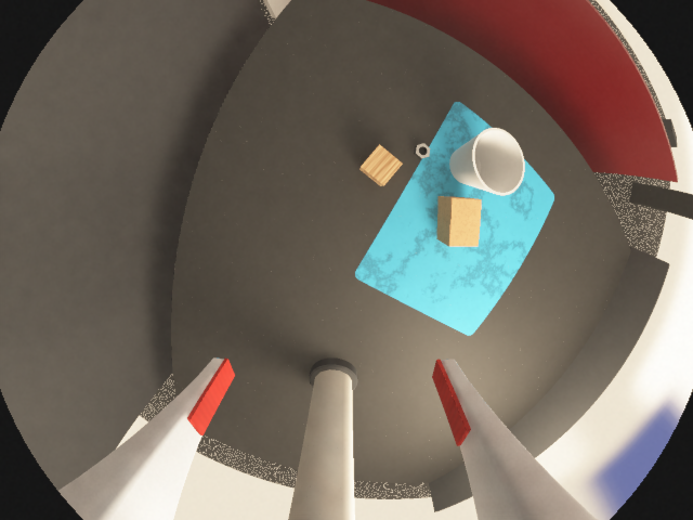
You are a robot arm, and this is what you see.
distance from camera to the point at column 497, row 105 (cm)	25.0
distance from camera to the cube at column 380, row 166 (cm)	25.6
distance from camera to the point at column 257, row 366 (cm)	39.8
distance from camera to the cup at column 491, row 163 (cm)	25.5
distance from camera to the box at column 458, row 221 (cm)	26.3
